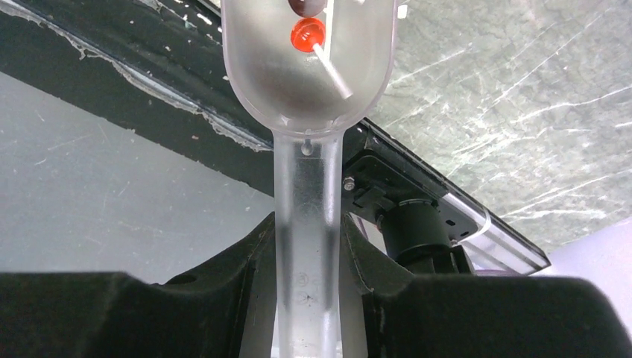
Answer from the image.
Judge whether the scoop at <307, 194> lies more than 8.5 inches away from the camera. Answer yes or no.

no

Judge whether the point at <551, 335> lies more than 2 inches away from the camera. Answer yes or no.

no

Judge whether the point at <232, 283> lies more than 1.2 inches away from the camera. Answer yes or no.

yes

